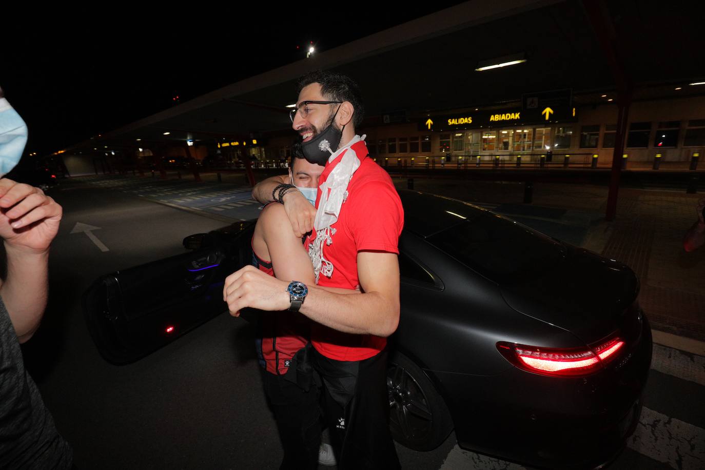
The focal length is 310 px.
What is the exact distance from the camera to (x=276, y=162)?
40.1 m

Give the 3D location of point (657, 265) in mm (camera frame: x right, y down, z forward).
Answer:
(5088, 502, 5176)

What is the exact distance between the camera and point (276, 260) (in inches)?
58.6

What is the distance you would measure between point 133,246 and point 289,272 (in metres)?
8.41

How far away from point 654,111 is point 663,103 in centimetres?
52

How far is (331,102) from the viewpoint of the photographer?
5.25 ft

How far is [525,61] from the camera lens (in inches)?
286

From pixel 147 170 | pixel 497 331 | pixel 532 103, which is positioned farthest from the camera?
pixel 147 170

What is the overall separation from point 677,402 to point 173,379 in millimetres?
4611

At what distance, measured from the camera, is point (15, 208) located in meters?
1.14

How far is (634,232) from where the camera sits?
23.1 ft

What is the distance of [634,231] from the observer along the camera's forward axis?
7129mm

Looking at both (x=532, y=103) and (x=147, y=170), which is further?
(x=147, y=170)

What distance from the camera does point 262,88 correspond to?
369 inches

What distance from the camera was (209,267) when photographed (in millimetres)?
3416

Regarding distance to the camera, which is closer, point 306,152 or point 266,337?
point 306,152

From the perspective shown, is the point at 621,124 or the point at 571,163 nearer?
the point at 621,124

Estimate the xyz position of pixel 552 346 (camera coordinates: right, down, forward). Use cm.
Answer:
(110, 61, 171)

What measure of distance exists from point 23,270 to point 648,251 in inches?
328

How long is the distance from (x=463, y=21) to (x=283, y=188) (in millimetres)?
5107

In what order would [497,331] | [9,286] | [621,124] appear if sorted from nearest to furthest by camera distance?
[9,286], [497,331], [621,124]

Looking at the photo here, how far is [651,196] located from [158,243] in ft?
53.8

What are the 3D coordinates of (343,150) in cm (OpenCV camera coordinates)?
(-4, -42, 154)
